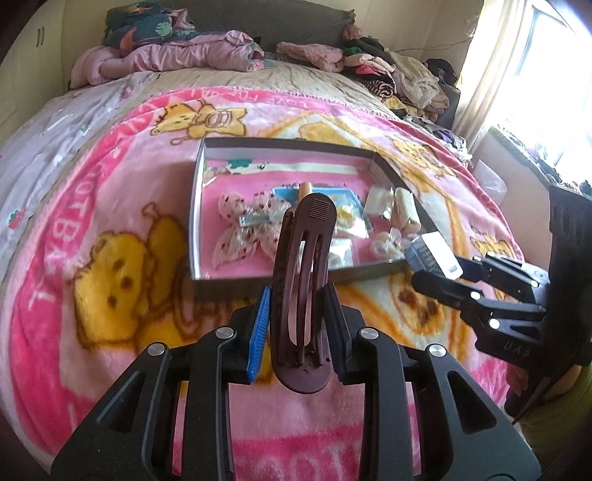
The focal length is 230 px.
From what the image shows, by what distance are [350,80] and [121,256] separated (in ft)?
5.228

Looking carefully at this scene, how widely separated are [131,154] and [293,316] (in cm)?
37.4

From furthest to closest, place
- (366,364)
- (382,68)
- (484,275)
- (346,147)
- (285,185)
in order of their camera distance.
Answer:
1. (382,68)
2. (346,147)
3. (285,185)
4. (484,275)
5. (366,364)

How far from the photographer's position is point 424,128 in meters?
1.231

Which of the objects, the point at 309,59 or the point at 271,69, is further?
the point at 309,59

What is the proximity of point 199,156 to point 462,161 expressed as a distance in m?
1.493

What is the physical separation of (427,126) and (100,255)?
178.6 cm

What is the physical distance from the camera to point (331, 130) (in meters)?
0.493

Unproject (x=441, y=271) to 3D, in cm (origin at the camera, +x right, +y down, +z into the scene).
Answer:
(10.6, 2.5, 13.9)

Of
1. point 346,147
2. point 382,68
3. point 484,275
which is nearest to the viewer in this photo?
point 484,275

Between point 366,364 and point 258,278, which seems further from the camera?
point 258,278

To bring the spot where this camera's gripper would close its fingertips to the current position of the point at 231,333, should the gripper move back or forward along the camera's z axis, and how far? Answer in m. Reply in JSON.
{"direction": "back", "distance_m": 0.054}

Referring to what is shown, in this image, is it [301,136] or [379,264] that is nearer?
[379,264]

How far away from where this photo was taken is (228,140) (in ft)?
0.991

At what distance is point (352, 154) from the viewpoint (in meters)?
0.376

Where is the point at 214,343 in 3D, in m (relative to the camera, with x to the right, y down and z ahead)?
(-0.029, 0.038, 0.071)

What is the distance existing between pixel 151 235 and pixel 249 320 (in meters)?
0.185

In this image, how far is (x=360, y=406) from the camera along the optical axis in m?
0.154

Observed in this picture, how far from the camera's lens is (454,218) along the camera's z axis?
14.72 inches

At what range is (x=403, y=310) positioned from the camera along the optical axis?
22.2 centimetres

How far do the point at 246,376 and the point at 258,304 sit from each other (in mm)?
37

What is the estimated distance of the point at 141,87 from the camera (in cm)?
57.2

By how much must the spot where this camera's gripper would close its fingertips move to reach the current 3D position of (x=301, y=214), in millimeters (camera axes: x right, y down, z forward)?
(3, -47, -7)

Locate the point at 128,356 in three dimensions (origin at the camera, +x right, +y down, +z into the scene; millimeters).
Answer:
(-133, 96, 127)

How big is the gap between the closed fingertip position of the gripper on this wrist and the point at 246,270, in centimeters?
9.2

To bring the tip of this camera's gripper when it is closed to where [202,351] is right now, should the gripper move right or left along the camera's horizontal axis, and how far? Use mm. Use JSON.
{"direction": "left", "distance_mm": 32}

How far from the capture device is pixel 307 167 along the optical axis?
34.8cm
